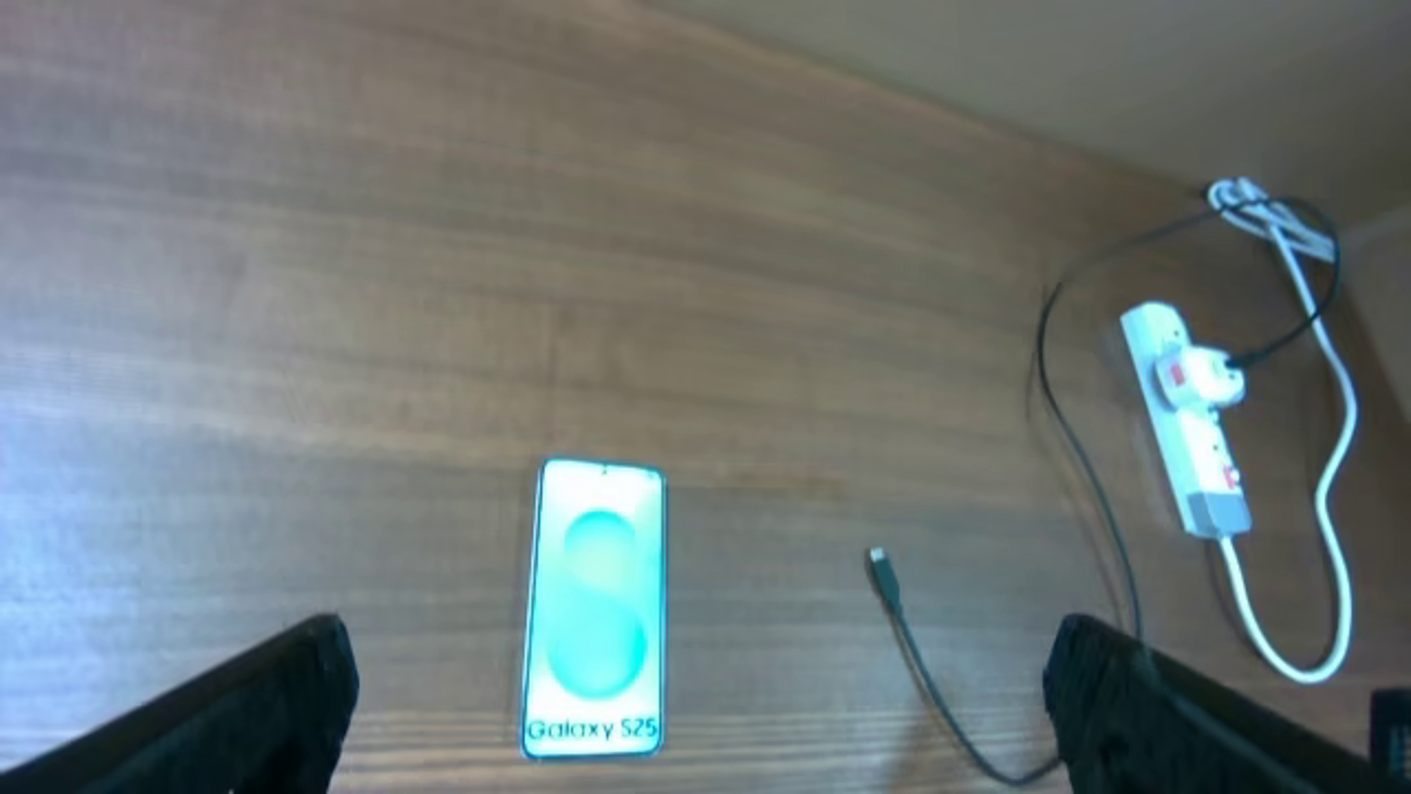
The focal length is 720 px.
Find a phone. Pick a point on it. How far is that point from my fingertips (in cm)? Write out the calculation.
Where the fingertips would meet: pixel (699, 651), depth ≈ 9.5 cm
Phone: pixel (596, 625), depth ≈ 35.7 cm
Ahead = object depth - fingertip depth = 35.7 - 9.5 = 26.2 cm
Right of the fingertips ≈ -5.4 cm
Down from the fingertips ≈ 8.0 cm
Total distance = √(ahead² + right² + down²) = √(26.2² + (-5.4)² + 8.0²) = 27.9 cm
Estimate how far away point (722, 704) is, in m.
0.375
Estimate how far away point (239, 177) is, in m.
0.376
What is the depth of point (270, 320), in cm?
35.6
